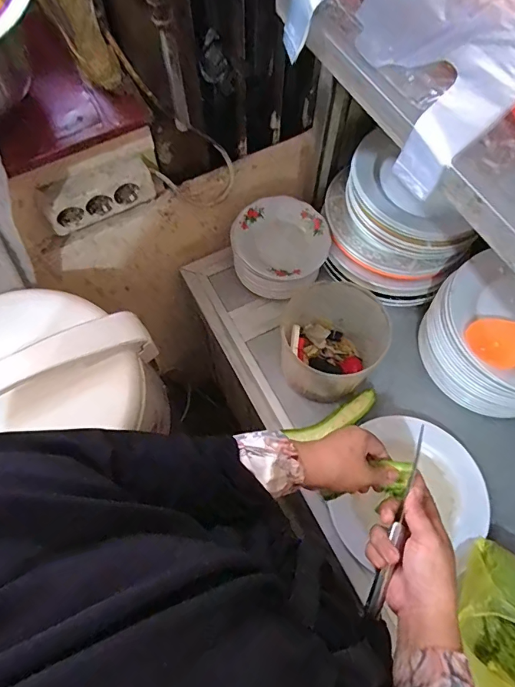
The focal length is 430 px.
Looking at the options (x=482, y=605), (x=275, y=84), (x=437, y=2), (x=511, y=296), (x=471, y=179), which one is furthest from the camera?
(x=275, y=84)

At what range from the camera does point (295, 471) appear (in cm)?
42.6

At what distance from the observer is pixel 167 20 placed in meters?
0.44

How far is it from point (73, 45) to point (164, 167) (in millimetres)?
198

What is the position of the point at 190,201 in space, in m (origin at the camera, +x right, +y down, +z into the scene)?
(-0.108, -0.226, 0.689)

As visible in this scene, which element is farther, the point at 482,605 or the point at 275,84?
the point at 275,84

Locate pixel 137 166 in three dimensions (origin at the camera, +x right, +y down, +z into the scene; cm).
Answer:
(-16.1, -23.7, 57.9)

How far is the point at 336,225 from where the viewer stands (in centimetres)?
70.0

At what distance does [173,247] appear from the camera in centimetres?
75.5

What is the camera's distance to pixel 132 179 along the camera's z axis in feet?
1.92

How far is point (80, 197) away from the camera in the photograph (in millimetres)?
566

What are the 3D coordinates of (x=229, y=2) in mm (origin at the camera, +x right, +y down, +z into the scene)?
(-34, -417, 527)

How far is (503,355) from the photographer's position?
551mm

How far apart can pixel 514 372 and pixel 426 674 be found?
35.8 cm

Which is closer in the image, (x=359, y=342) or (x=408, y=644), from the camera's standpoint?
(x=408, y=644)

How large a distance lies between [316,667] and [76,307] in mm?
479

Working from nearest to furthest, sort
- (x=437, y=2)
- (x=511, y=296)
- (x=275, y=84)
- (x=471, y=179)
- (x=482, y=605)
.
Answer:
(x=471, y=179)
(x=437, y=2)
(x=482, y=605)
(x=511, y=296)
(x=275, y=84)

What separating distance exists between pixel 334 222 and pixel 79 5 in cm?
43.0

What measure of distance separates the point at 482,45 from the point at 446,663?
1.620 feet

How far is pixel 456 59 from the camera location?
1.120ft

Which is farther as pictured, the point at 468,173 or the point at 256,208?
the point at 256,208

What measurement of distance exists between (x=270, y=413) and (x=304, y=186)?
39.6cm

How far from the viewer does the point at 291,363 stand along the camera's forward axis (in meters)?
0.62
